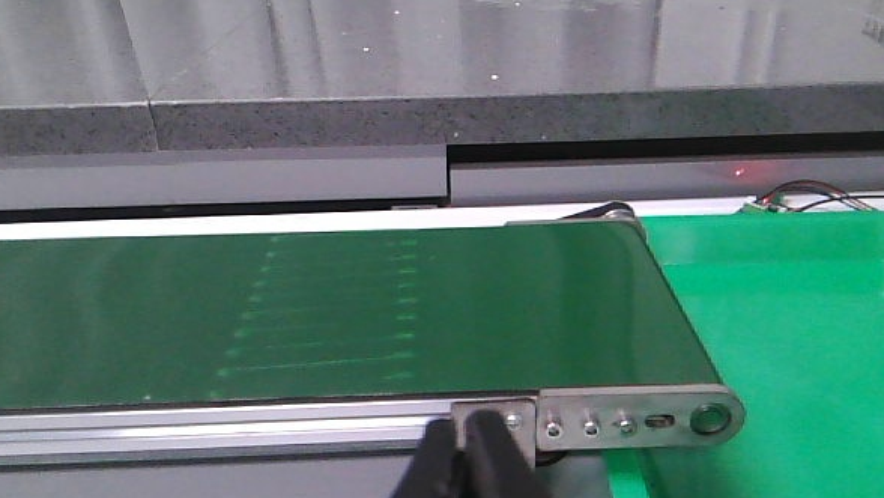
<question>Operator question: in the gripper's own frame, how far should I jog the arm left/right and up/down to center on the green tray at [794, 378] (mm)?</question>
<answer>175 millimetres right, then 124 millimetres down</answer>
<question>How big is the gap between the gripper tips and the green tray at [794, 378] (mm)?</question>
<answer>335 millimetres</answer>
